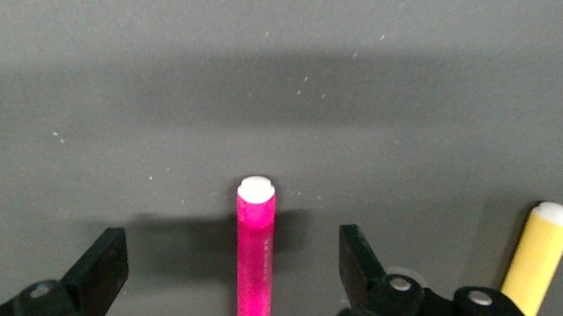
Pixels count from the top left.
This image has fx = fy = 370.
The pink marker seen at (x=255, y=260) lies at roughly 6.2 inches from the camera.
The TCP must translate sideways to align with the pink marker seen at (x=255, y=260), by 0.4 inches to the right.
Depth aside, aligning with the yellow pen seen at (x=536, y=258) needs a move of 5.4 inches to the right and 0.2 inches down.
